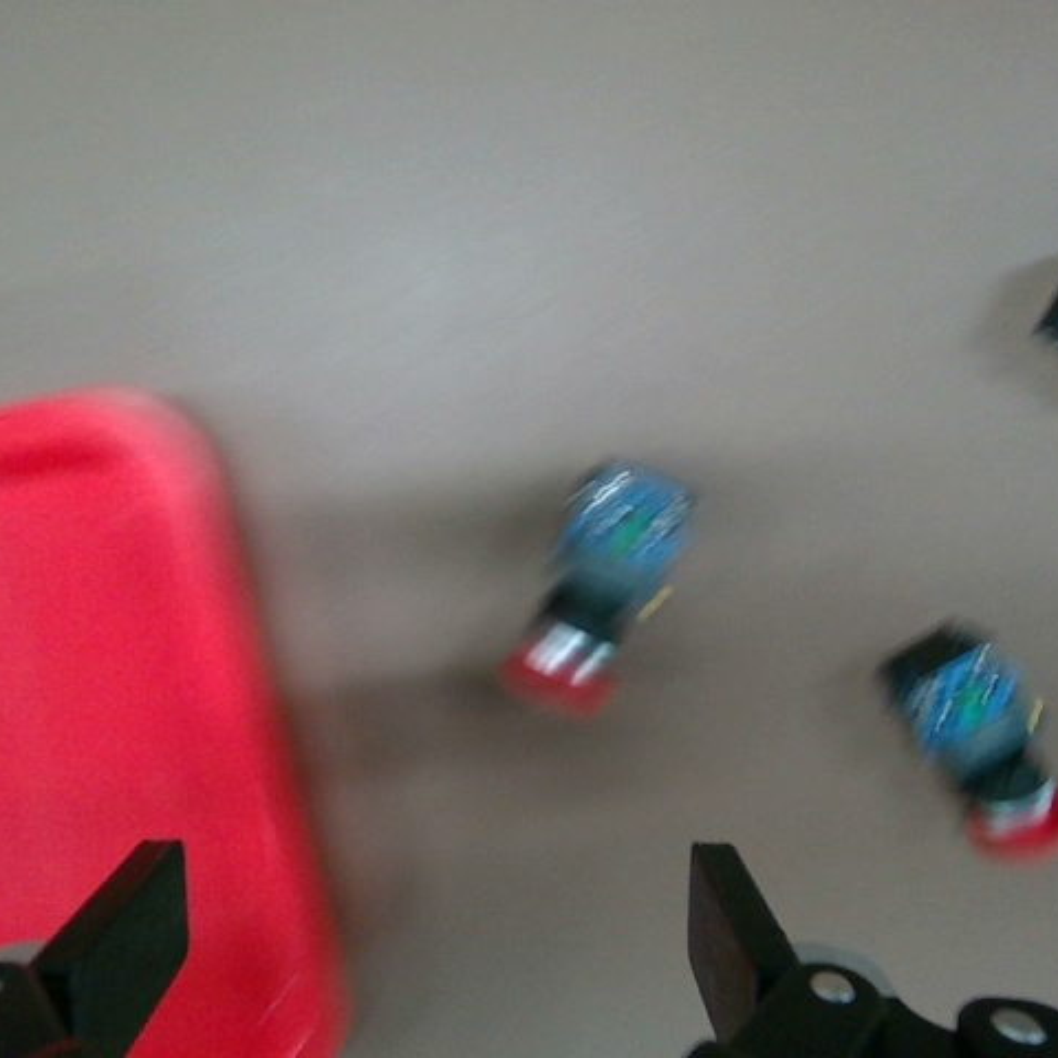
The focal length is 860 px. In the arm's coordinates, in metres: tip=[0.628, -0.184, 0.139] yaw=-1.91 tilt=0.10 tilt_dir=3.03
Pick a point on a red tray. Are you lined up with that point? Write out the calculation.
Red tray: at (25, 677)
Where the gripper would land: (456, 633)
Offset right in the image ≈ -0.157 m
Offset up in the image ≈ -0.012 m
Image right, in the arm's axes = (cos(yaw), sin(yaw)) = (cos(-1.91), sin(-1.91)) = (-0.333, -0.943)
Image up, in the arm's axes = (-sin(yaw), cos(yaw)) = (0.943, -0.333)
Move = offset right × image right + offset up × image up = -0.157 × (-0.333, -0.943) + (-0.012) × (0.943, -0.333) = (0.041, 0.152) m
New position = tip + move = (0.628, -0.184) + (0.041, 0.152) = (0.669, -0.032) m
Distance to move = √(0.041² + 0.152²) = 0.157 m
Lined up (within 0.02 m)? 0.157 ≥ 0.02, so no
